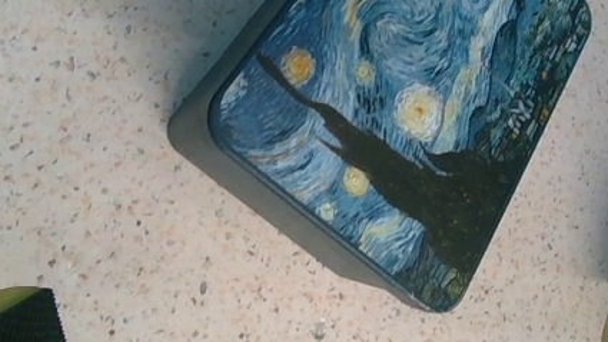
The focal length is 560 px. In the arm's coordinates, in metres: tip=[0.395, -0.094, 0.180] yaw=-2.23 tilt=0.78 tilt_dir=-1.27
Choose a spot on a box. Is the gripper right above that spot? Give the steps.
Box: pixel (415, 79)
Spot straight below the gripper: (138, 242)
Offset right in the image ≈ 0.090 m
Offset up in the image ≈ 0.066 m
Image right, in the arm's axes = (cos(yaw), sin(yaw)) = (cos(-2.23), sin(-2.23)) = (-0.612, -0.790)
Image up, in the arm's axes = (-sin(yaw), cos(yaw)) = (0.790, -0.612)
Move = offset right × image right + offset up × image up = 0.090 × (-0.612, -0.790) + 0.066 × (0.790, -0.612) = (-0.003, -0.111) m
New position = tip + move = (0.395, -0.094) + (-0.003, -0.111) = (0.392, -0.205) m
Length of the move = √((-0.003)² + (-0.111)²) = 0.111 m
Lined up (within 0.02 m)? 0.111 ≥ 0.02, so no
